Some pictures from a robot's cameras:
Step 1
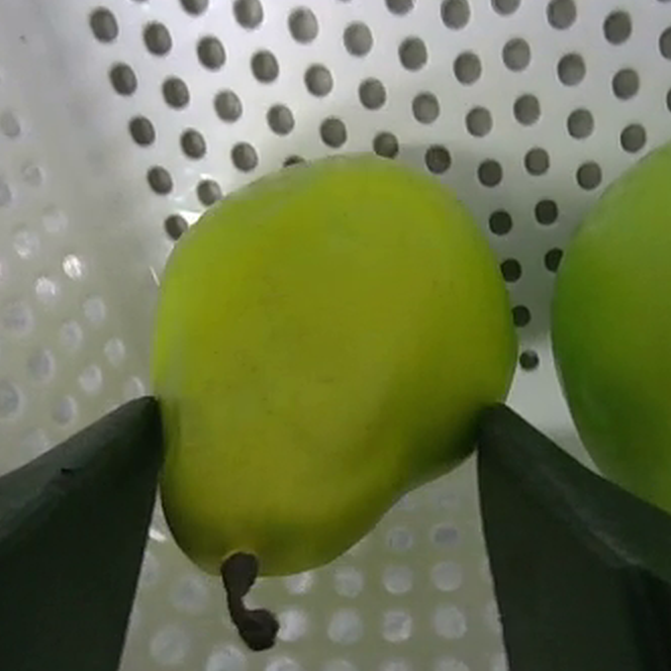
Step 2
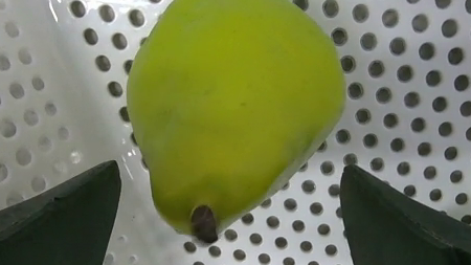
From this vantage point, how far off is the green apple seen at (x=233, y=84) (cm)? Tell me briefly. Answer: The green apple seen at (x=233, y=84) sits about 11.2 cm away.
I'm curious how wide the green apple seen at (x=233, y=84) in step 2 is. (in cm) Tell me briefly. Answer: 7.0 cm or so.
